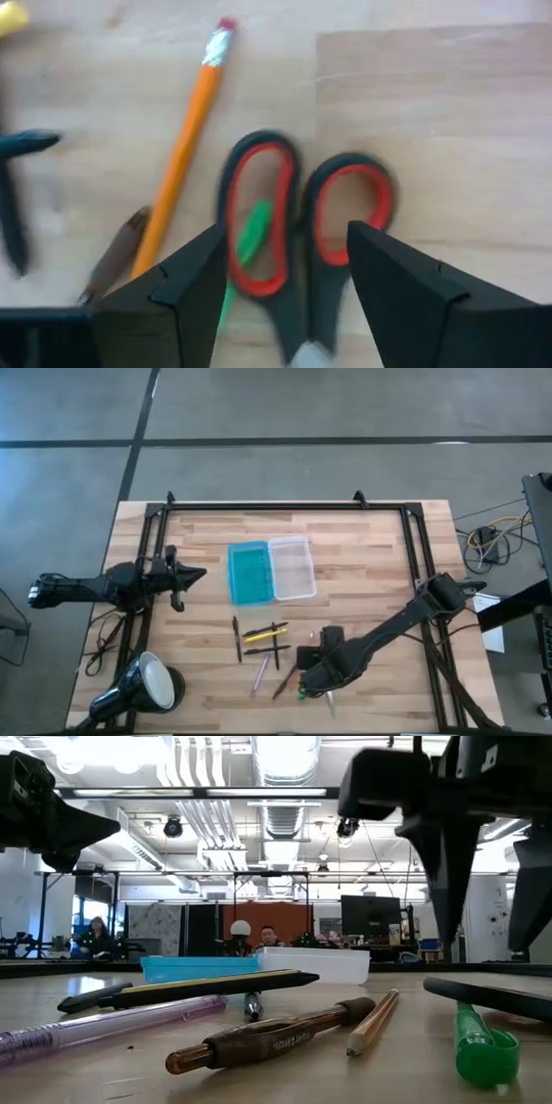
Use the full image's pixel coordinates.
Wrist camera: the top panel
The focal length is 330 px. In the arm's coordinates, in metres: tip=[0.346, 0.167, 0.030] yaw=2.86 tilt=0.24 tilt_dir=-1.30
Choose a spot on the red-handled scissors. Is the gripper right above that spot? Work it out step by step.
Red-handled scissors: pixel (314, 227)
Going straight down, the gripper lands at: (299, 212)
Gap right in the image: about 0.007 m
Gap up in the image: about -0.005 m
Image right, in the arm's axes = (cos(yaw), sin(yaw)) = (cos(2.86), sin(2.86)) = (-0.961, 0.278)
Image up, in the arm's axes = (-sin(yaw), cos(yaw)) = (-0.278, -0.961)
Move = gap right * image right + gap up * image up = 0.007 * (-0.961, 0.278) + (-0.005) * (-0.278, -0.961) = (-0.005, 0.007) m
New position = tip + move = (0.346, 0.167) + (-0.005, 0.007) = (0.341, 0.174) m
Distance to move = sqrt((-0.005)^2 + 0.007^2) = 0.009 m
Lined up (within 0.02 m)? 0.009 < 0.02, so yes
